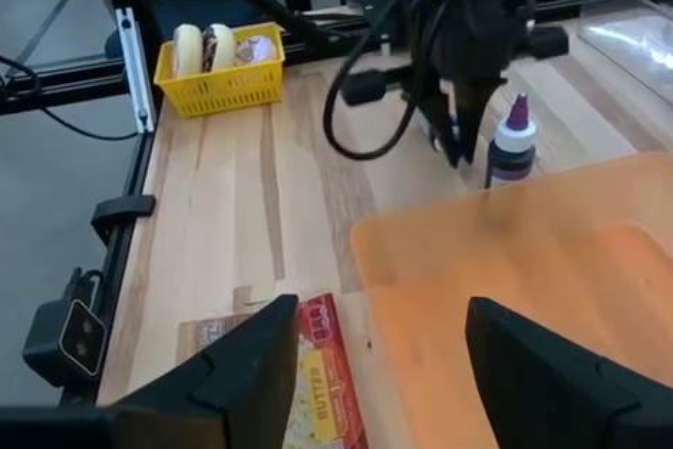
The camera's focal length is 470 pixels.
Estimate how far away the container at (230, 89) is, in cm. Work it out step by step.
Actual size ≈ 14.9 cm
Edge pixels: (156, 83), (283, 59)
Size in pixels = √((283 - 156)² + (83 - 59)²) = 129 px
Distance from the camera = focal length × actual size / size in pixels = 470 × 14.9 / 129 = 54.3 cm
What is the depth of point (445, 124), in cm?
39.1
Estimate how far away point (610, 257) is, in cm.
36.8
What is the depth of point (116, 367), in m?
0.344
